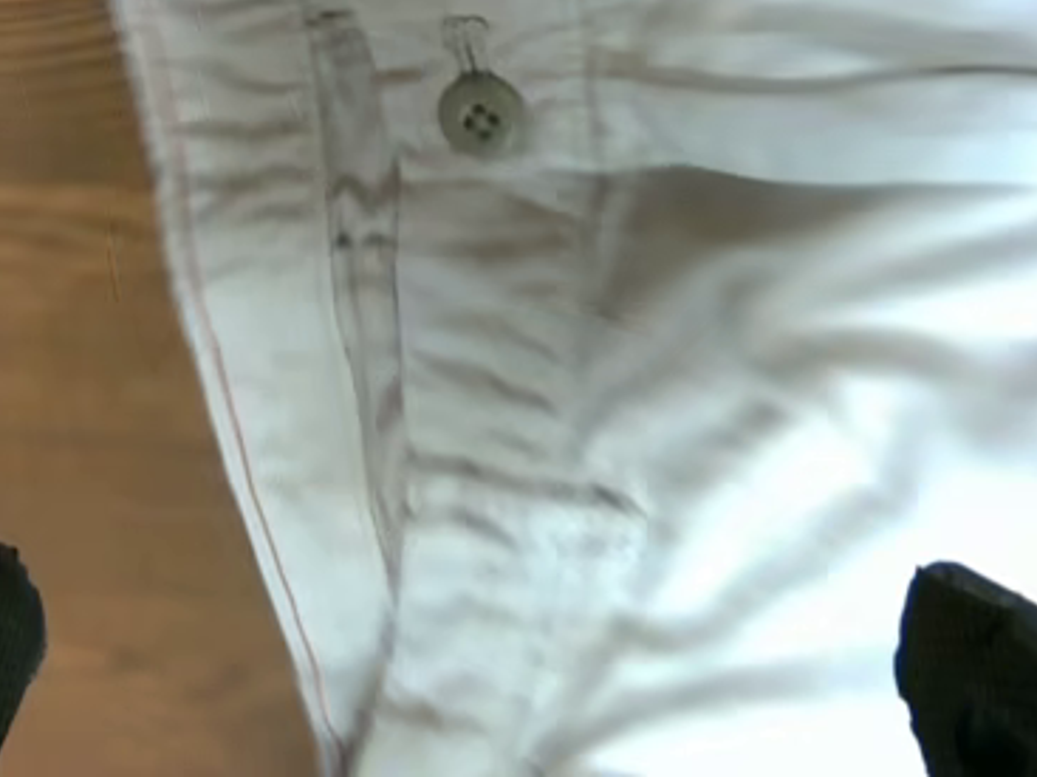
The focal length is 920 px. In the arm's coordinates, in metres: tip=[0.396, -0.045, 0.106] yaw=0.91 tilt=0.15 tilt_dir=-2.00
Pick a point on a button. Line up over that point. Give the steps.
Button: pixel (481, 103)
Going straight down, the gripper lands at: (544, 190)
Error right in the picture: about -0.013 m
Error up in the picture: about 0.018 m
Picture right, in the arm's axes = (cos(yaw), sin(yaw)) = (cos(0.91), sin(0.91)) = (0.614, 0.790)
Picture up, in the arm's axes = (-sin(yaw), cos(yaw)) = (-0.790, 0.614)
Move = error right * picture right + error up * picture up = -0.013 * (0.614, 0.790) + 0.018 * (-0.790, 0.614) = (-0.022, 0.001) m
Target = tip + move = (0.396, -0.045) + (-0.022, 0.001) = (0.374, -0.044) m
Distance to move = sqrt((-0.022)^2 + 0.001^2) = 0.022 m
Already lined up (within 0.02 m)? 0.022 >= 0.02, so no
